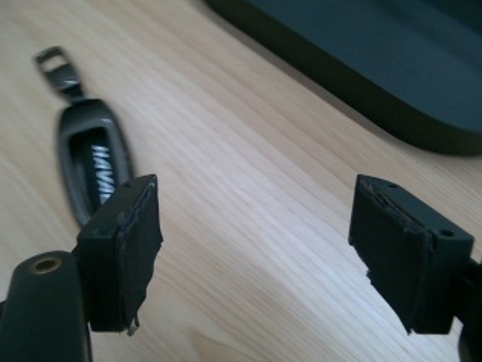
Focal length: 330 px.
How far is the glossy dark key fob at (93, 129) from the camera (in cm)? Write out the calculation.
Actual span ≈ 3.5 cm
Edge pixels: (58, 138), (118, 124)
Span in pixels = √((118 − 58)² + (138 − 124)²) = 62 px
Depth = focal length × actual span / span in pixels = 330 × 3.5 / 62 = 18.6 cm
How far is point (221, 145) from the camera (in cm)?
20.9
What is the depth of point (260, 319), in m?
0.172
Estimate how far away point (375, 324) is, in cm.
17.1
